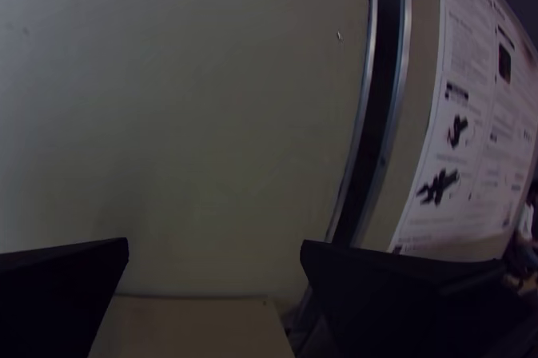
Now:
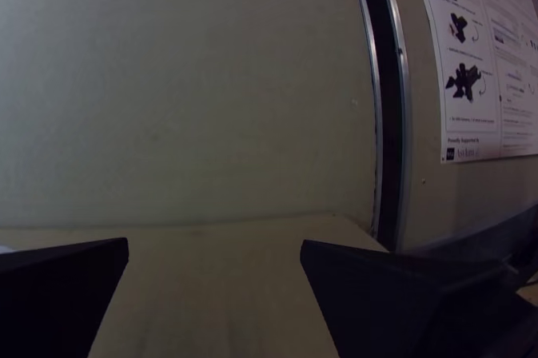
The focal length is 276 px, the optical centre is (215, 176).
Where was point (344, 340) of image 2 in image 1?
on the gripper
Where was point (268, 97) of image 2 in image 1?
[223, 201]
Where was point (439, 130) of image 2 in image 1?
[392, 234]
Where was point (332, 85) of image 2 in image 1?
[295, 193]
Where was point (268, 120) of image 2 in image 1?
[218, 221]
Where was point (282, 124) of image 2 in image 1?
[232, 226]
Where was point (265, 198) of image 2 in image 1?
[203, 283]
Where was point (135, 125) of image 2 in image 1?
[82, 206]
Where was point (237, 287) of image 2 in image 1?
out of view
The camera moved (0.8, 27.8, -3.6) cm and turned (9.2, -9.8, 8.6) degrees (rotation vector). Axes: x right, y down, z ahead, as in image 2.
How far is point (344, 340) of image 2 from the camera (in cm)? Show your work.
Match in image 1: it moves with the camera, so can't triangulate
Depth ≈ 6.9 cm
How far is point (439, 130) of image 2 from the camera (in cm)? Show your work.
Match in image 1: (392, 234)
Lens distortion: too large to triangulate
Depth ≈ 52.3 cm
